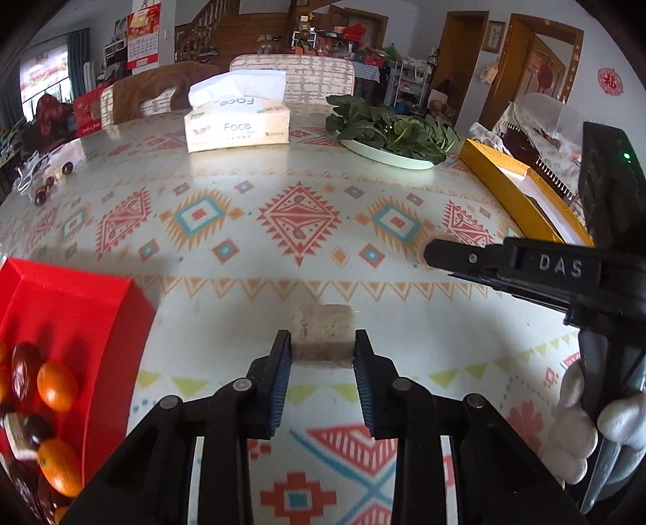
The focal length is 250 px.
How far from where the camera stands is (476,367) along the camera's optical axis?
14.1 cm

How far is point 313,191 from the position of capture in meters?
0.240

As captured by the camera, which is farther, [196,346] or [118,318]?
[196,346]

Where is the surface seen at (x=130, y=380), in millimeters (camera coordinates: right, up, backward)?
(-111, -63, -102)

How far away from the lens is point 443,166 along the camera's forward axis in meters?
0.348

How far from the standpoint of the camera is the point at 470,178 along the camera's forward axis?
0.339 meters

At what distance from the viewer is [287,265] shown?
6.98 inches

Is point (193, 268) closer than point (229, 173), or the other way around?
point (193, 268)

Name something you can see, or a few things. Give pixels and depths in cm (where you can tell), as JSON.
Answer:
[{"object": "yellow box", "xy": [521, 190]}, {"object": "red box", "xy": [101, 306]}, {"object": "tissue box", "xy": [237, 129], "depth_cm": 26.6}]

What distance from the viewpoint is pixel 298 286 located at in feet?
0.548

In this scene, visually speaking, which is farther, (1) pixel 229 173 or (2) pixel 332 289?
(1) pixel 229 173

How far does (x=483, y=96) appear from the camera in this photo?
1.730 metres

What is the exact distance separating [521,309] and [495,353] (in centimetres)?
7.0

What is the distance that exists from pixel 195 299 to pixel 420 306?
15.7 centimetres

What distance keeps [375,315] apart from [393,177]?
0.656 ft

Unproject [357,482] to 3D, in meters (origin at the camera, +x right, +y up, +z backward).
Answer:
(0.018, -0.109, -0.093)

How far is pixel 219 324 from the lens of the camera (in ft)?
0.465

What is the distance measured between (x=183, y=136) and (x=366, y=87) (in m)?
3.208
